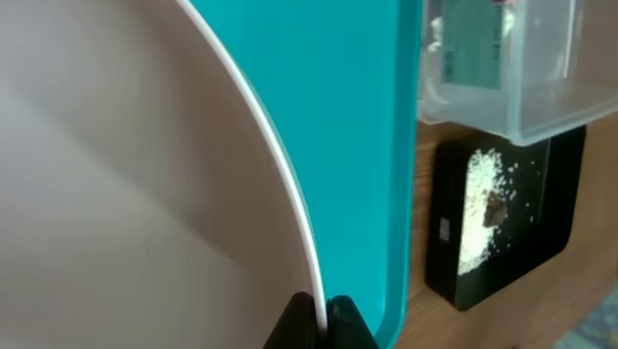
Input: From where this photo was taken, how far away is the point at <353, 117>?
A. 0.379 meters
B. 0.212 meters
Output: A
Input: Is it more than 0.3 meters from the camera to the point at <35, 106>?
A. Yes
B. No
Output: B
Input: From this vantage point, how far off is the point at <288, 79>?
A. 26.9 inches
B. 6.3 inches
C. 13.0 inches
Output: C
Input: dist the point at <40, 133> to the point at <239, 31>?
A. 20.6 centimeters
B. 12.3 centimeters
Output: A
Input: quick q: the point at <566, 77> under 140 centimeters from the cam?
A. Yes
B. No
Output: A
